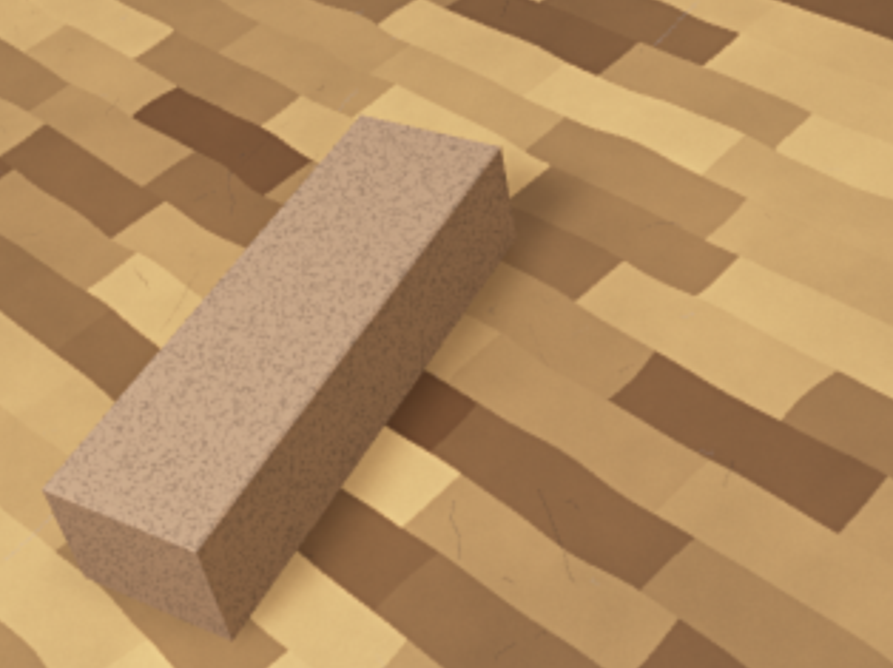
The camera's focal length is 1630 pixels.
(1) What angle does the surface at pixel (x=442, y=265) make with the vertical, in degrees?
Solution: 0°
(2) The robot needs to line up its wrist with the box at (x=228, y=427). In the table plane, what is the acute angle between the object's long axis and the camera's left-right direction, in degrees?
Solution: 61°
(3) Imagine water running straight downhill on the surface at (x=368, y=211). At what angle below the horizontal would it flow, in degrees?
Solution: 0°
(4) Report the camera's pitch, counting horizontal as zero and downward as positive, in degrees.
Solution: 45°
